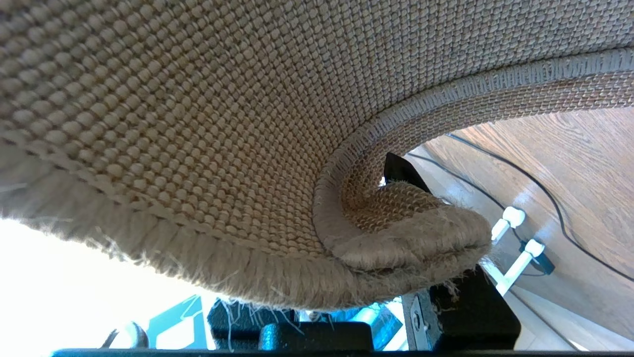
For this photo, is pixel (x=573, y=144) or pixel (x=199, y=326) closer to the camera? pixel (x=573, y=144)
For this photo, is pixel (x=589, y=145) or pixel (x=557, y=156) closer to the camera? pixel (x=589, y=145)
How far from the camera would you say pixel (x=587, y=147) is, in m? 0.495
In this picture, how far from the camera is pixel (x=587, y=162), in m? 0.519
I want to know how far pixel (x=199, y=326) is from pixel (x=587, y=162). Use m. 0.863
